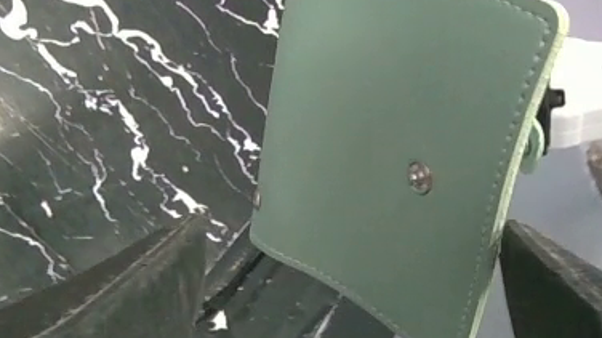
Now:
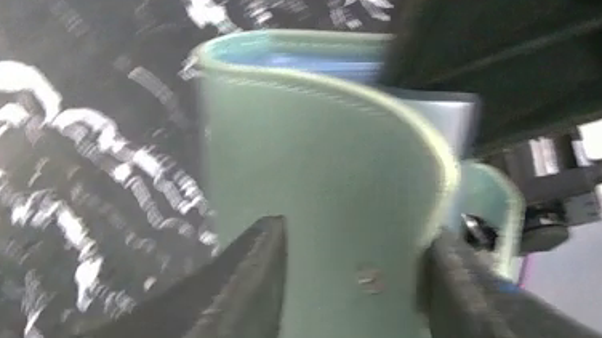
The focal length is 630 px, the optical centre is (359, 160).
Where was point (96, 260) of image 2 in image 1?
[145, 148]
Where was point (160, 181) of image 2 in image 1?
[196, 92]
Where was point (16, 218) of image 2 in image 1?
[88, 106]
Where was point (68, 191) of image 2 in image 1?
[126, 90]
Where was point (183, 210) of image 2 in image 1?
[215, 115]
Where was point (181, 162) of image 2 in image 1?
[210, 81]
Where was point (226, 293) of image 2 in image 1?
on the gripper
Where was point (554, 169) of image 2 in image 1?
hidden
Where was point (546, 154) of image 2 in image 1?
hidden
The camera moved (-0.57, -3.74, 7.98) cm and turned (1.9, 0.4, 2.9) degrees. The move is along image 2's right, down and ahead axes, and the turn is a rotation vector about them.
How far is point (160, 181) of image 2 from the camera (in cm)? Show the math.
Match in image 1: (196, 92)
Lens distortion: small
With the camera's turn undone = (196, 92) rotated by (-1.9, -0.4, -2.9) degrees = (189, 121)
Disparity in y = 121 − 181 = -60 px
Pixels from centre = 121 − 160 = -39 px
Depth = (focal length × move down − pixels from centre × move ahead) ÷ disparity = (630 × (-3.74) − (-39) × 7.98) ÷ (-60) = (-2356.2 − (-311.22)) ÷ (-60) = -2044.98 ÷ (-60) = 34.1 cm
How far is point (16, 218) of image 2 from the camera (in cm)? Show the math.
Match in image 1: (88, 106)
Lens distortion: small
With the camera's turn undone = (88, 106) rotated by (-1.9, -0.4, -2.9) degrees = (81, 141)
Disparity in y = 141 − 218 = -77 px
Pixels from centre = 141 − 160 = -19 px
Depth = (focal length × move down − pixels from centre × move ahead) ÷ disparity = (630 × (-3.74) − (-19) × 7.98) ÷ (-77) = (-2356.2 − (-151.62)) ÷ (-77) = -2204.58 ÷ (-77) = 28.6 cm
